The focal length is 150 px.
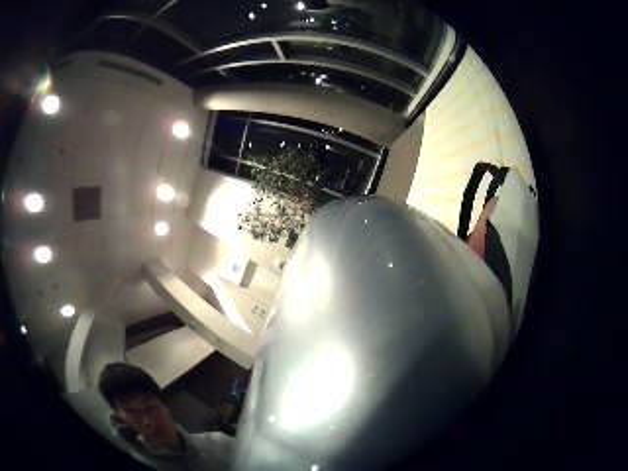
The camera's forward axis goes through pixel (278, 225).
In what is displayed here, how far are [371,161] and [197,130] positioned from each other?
3909 millimetres

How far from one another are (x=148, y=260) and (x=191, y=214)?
5.415ft

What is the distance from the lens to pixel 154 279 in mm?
2791

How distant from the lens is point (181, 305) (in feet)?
8.233

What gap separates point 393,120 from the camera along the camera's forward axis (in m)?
1.466

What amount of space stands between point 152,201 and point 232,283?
277.3 cm

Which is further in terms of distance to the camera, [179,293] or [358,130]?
[179,293]

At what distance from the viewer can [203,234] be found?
12.759ft

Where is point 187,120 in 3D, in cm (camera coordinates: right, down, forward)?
(-197.8, -227.4, 255.4)

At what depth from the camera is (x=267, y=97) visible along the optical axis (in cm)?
187.1

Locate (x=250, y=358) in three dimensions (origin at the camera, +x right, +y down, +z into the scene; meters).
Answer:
(-0.494, 2.326, 2.069)

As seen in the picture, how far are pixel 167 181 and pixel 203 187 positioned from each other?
912mm

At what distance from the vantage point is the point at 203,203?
11.793 feet

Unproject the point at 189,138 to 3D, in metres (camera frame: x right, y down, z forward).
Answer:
(-2.025, -1.977, 2.837)

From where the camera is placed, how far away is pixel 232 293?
12.304ft

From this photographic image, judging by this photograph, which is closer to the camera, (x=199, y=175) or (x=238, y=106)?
(x=238, y=106)

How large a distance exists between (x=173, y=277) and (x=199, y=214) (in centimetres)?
169.6

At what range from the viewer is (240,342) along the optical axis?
2258mm

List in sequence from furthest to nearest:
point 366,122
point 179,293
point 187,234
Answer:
point 187,234
point 179,293
point 366,122

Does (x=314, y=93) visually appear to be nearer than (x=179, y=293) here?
Yes

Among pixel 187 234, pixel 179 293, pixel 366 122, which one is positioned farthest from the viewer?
pixel 187 234

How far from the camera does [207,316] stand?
8.224 ft

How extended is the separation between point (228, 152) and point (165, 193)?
5.923 feet
